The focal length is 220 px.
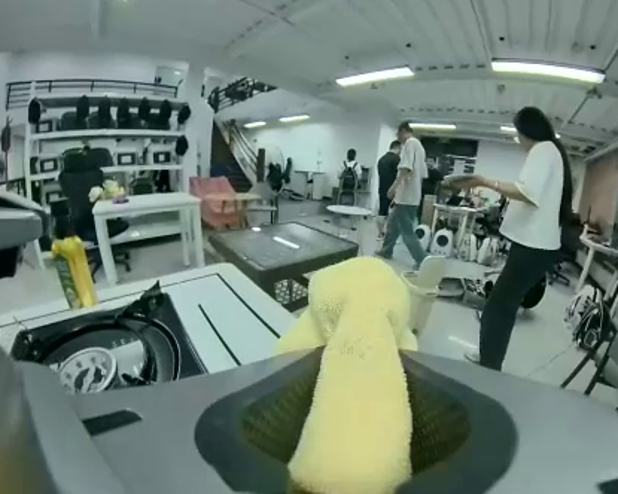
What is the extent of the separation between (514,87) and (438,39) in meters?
1.572

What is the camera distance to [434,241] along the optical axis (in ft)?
10.104

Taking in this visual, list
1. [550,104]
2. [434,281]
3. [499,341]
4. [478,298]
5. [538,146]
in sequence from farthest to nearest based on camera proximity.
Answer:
[550,104], [478,298], [434,281], [499,341], [538,146]

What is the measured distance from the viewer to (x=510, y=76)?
5.926 ft

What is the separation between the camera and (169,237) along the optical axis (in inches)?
127.15

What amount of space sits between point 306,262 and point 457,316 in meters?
1.481

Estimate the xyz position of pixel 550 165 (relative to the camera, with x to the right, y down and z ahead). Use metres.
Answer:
(1.099, -0.383, 0.638)

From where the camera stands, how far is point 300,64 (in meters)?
3.324

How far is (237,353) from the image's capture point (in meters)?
0.317

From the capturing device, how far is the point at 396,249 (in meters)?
3.276

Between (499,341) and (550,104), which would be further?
(550,104)

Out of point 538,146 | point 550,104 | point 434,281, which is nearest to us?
point 538,146

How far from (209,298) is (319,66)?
429.0cm

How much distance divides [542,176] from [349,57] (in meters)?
3.442

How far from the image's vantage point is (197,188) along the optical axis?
3357 mm

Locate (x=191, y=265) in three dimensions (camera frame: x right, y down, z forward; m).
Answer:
(-1.303, 0.207, 2.445)

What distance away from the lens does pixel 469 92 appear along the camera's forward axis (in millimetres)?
2826

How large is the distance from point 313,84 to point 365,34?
2.151 meters

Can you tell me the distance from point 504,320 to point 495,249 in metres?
2.445

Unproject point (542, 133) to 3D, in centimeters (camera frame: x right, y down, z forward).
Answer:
(112.0, -57.4, 65.9)

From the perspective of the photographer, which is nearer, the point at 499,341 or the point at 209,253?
the point at 499,341

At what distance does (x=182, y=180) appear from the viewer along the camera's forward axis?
3169 millimetres

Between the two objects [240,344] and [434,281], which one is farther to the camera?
[434,281]
